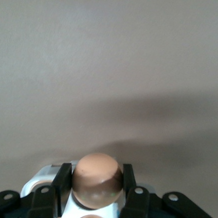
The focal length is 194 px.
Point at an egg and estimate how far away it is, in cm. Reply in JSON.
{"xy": [97, 184], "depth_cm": 13.9}
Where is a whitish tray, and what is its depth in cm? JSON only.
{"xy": [38, 180], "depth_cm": 21.2}
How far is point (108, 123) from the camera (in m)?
0.23
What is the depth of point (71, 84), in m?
0.23
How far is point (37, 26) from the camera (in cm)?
22.3
